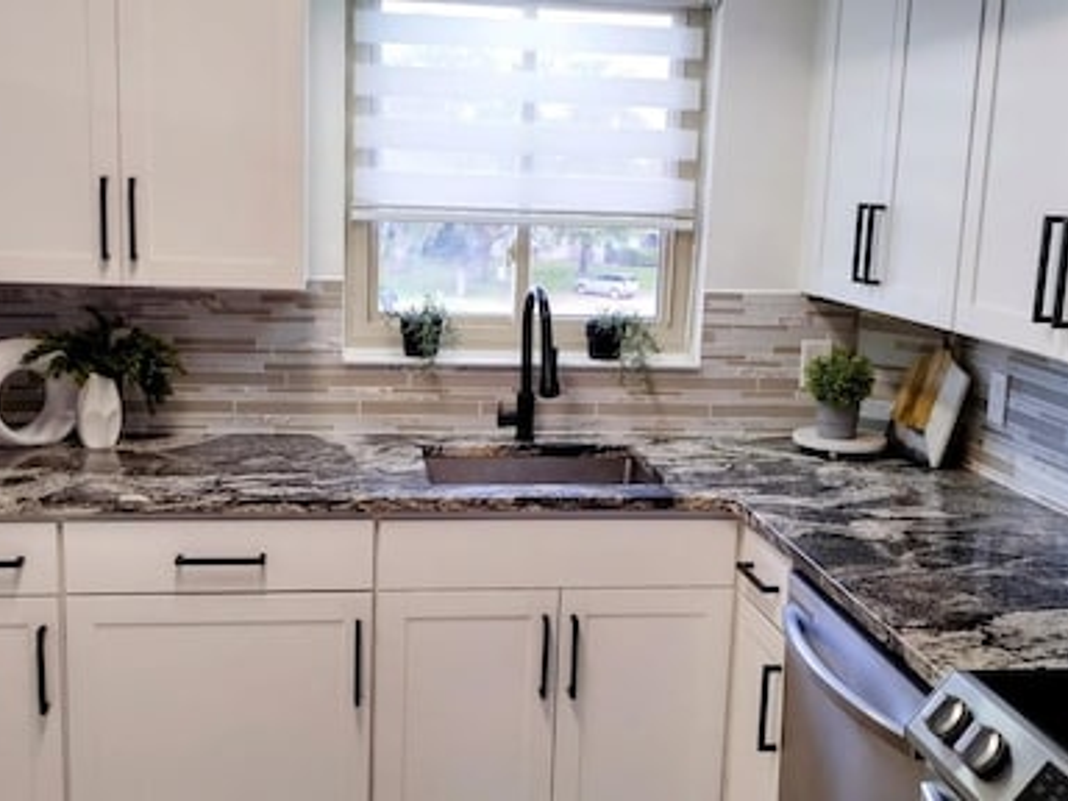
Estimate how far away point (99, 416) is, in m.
2.611
